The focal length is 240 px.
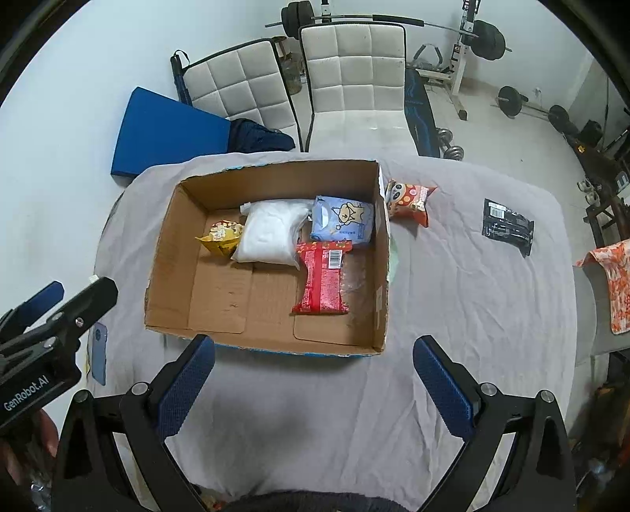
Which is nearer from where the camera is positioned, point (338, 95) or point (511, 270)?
point (511, 270)

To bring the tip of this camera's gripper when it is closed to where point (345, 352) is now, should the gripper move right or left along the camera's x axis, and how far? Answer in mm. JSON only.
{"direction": "right", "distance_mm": 35}

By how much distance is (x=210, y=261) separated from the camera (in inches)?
16.66

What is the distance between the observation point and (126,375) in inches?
14.72

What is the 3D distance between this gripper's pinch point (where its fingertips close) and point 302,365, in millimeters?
244

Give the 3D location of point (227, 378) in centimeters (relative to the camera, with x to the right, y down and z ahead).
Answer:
(-14.2, 18.2, 35.6)

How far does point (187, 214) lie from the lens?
396 mm

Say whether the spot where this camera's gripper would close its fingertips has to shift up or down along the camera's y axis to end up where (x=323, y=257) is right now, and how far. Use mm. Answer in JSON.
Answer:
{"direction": "up", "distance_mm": 52}

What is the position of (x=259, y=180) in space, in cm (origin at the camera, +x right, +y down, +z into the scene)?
(-8.5, -14.0, 36.4)

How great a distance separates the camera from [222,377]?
357 millimetres

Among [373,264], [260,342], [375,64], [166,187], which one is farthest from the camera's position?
[375,64]

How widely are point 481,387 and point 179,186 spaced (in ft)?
1.516

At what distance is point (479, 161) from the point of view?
1197mm

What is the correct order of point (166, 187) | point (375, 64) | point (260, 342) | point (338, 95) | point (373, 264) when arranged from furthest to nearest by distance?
1. point (338, 95)
2. point (375, 64)
3. point (166, 187)
4. point (373, 264)
5. point (260, 342)

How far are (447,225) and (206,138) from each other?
809 millimetres

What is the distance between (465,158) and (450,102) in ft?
2.217

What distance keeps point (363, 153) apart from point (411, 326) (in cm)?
33.5

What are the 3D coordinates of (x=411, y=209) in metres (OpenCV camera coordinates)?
(0.157, -0.094, 0.355)

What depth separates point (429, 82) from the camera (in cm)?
146.7

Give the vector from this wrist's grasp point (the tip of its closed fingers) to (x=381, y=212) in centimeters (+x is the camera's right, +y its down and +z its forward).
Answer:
(9.0, -11.1, 17.7)

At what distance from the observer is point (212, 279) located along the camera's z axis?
41.3 cm

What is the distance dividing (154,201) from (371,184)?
0.486 meters

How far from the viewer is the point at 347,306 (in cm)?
35.9

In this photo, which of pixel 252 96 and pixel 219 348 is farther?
pixel 252 96

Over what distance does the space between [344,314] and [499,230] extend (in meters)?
0.332

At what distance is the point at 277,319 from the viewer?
14.76 inches
